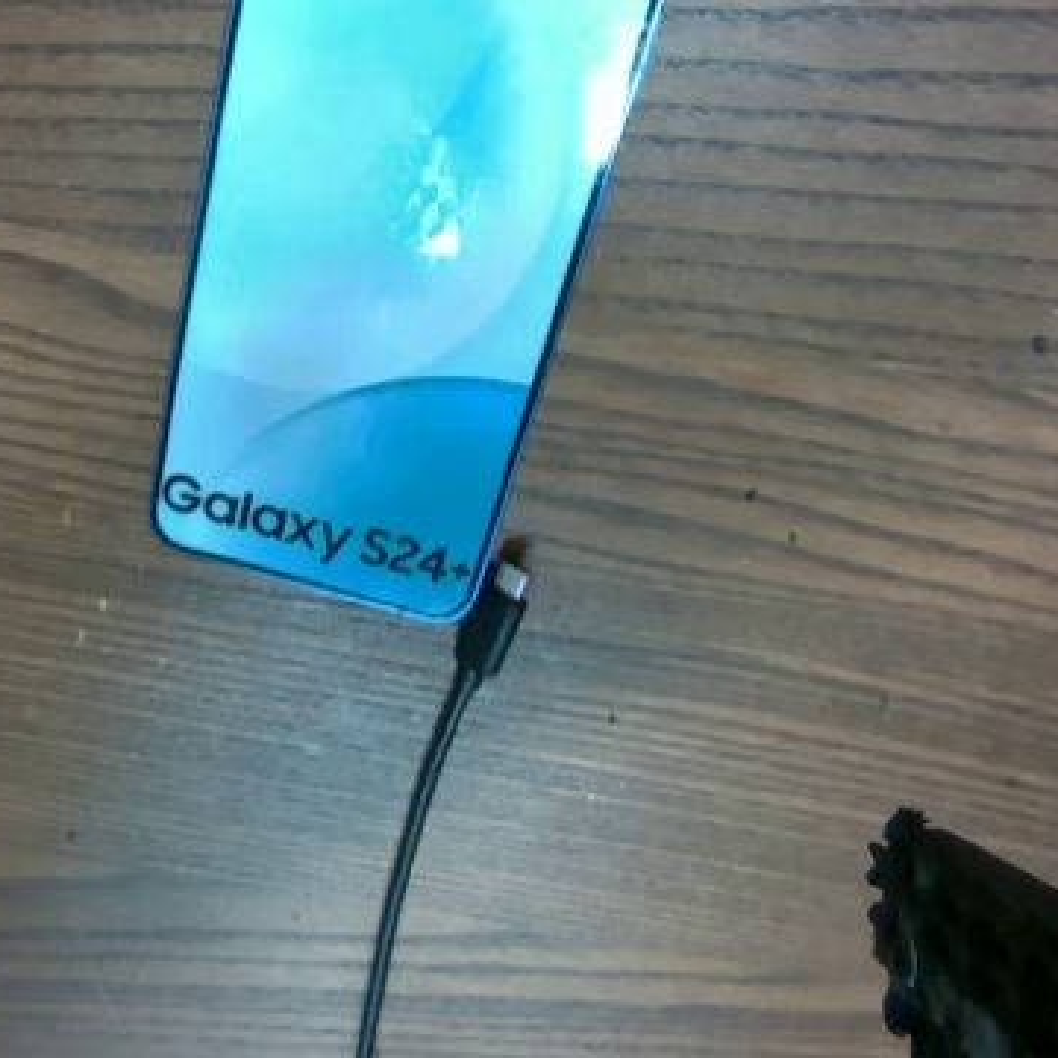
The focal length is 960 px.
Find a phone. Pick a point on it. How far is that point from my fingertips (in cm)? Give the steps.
Where the fingertips would meet: at (425, 868), depth ~ 9.5 cm
Phone: at (421, 116), depth ~ 17.7 cm
Ahead = object depth - fingertip depth = 17.7 - 9.5 = 8.2 cm
Right of the fingertips ~ -0.1 cm
Down from the fingertips ~ -11.1 cm
Straight-line distance = sqrt(ahead**2 + right**2 + down**2) = sqrt(8.2**2 + (-0.1)**2 + (-11.1)**2) = 13.8 cm
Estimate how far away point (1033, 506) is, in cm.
20.6
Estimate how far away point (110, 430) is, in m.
0.21
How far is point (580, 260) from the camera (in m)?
0.18
